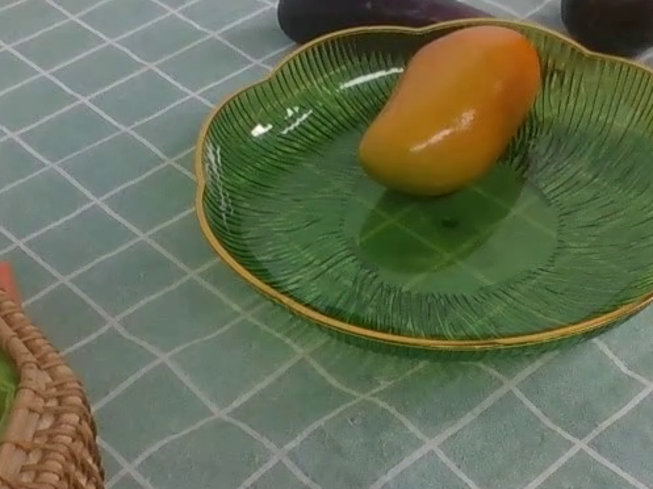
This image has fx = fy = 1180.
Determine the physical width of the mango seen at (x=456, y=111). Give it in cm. About 5.8 centimeters.
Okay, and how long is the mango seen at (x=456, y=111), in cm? About 9.4 centimeters.
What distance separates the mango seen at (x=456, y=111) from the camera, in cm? About 53.5 centimeters.
